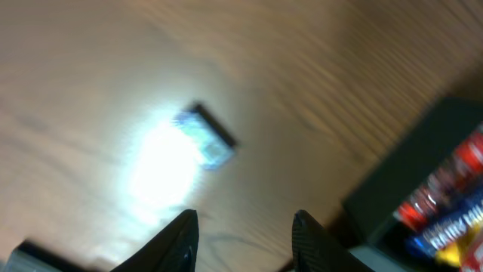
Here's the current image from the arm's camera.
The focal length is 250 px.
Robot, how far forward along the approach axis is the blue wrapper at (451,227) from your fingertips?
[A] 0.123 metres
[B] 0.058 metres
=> A
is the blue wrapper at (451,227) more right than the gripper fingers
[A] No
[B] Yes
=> B
